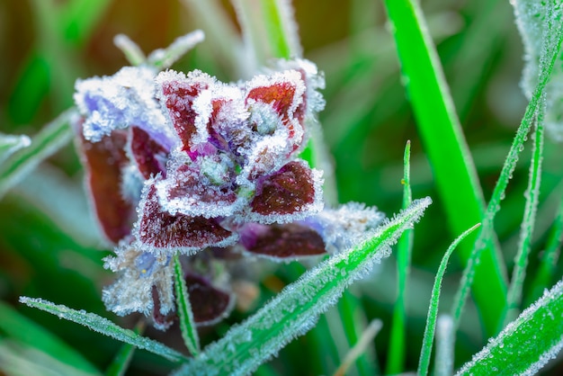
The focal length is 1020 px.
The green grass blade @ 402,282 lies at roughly 150mm from the camera.
